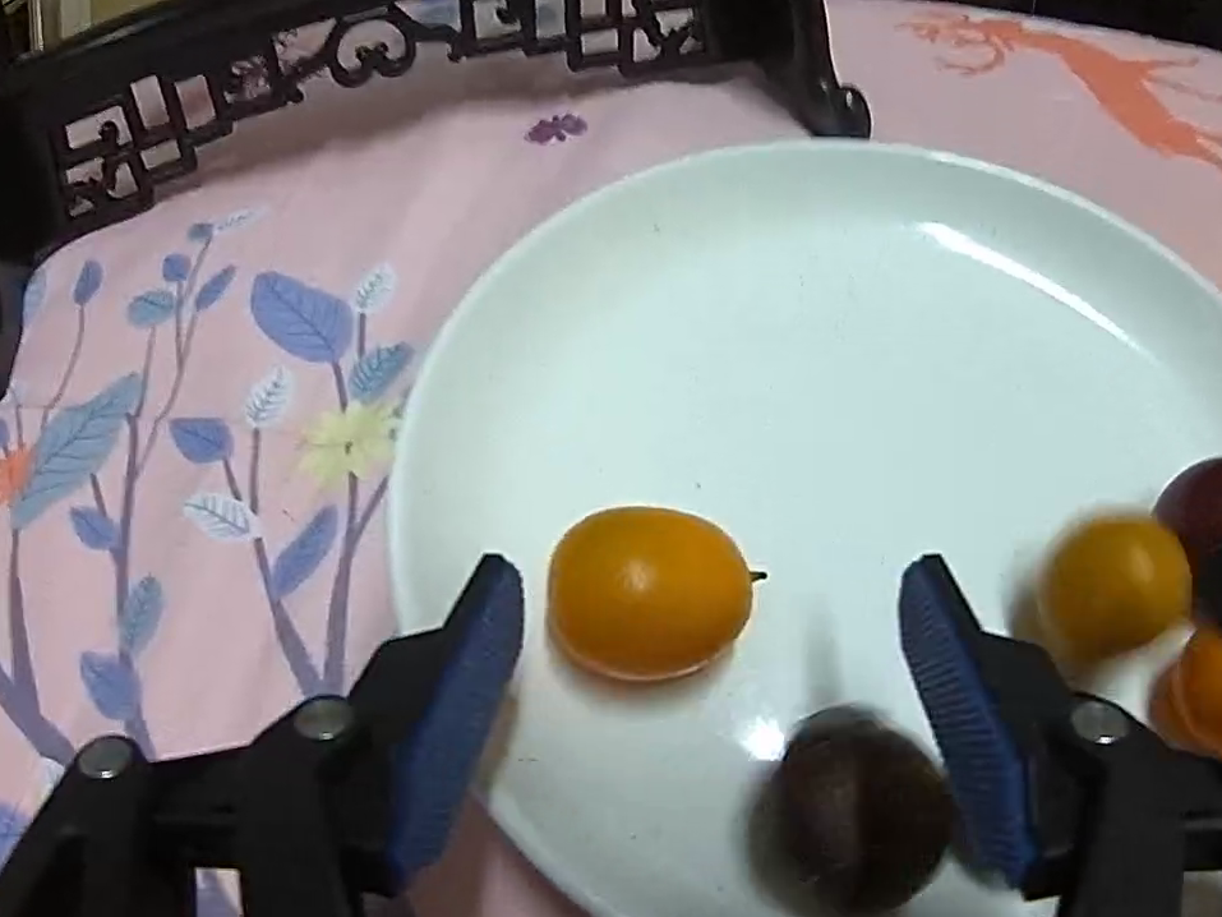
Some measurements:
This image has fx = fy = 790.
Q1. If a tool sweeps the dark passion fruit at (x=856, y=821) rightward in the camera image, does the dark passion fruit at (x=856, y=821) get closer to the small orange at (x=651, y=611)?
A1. no

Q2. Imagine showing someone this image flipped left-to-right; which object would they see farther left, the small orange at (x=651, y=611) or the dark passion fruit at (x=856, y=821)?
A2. the dark passion fruit

